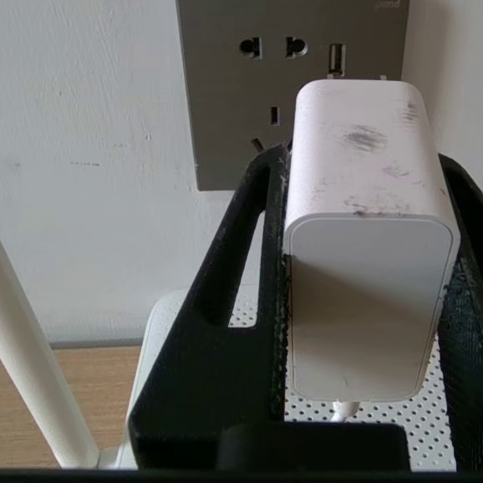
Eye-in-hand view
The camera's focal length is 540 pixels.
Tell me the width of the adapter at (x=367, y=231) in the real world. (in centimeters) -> Somewhere near 3.0 cm.
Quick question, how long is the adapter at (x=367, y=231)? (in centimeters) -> Looks like 7.2 cm.
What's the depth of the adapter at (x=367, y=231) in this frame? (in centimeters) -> 9.0 cm, roughly.
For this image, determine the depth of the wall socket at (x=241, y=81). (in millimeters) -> It's about 211 mm away.
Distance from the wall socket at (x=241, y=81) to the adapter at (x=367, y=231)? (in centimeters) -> 13.5 cm or so.
